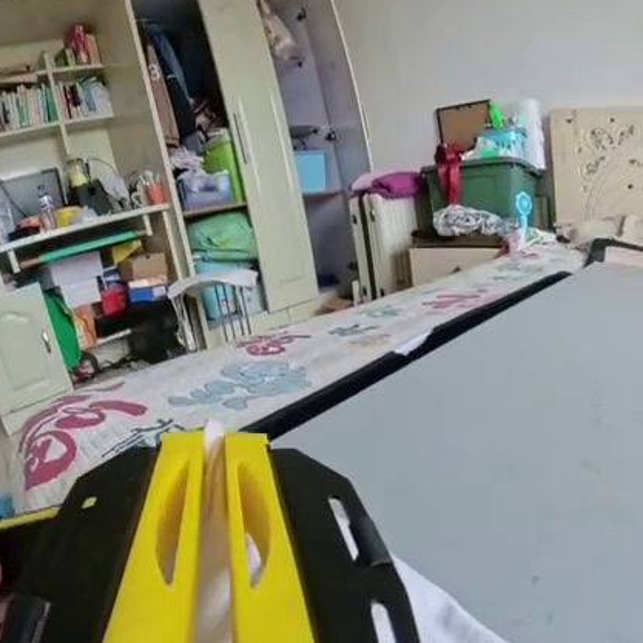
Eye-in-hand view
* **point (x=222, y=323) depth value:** 3.19 meters.
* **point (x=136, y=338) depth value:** 3.08 meters.
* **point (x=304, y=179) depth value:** 3.74 meters.
